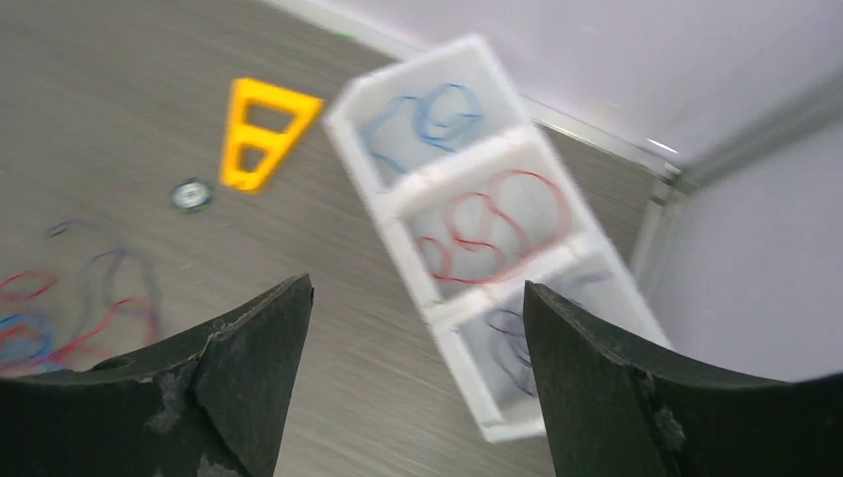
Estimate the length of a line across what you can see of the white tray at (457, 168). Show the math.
True span ≈ 18.9 cm
Edges: (404, 281), (576, 186)
Span in the image = √((576 − 404)² + (281 − 186)²) = 196 px
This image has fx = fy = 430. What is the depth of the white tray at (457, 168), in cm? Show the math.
Distance = focal length × true span ÷ span in the image = 430 × 18.9 ÷ 196 = 41.5 cm
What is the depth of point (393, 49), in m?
0.524
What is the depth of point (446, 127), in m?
0.490
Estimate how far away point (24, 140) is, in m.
0.463
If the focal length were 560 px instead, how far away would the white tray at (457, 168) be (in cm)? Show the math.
Distance = focal length × true span ÷ span in the image = 560 × 18.9 ÷ 196 = 54.0 cm
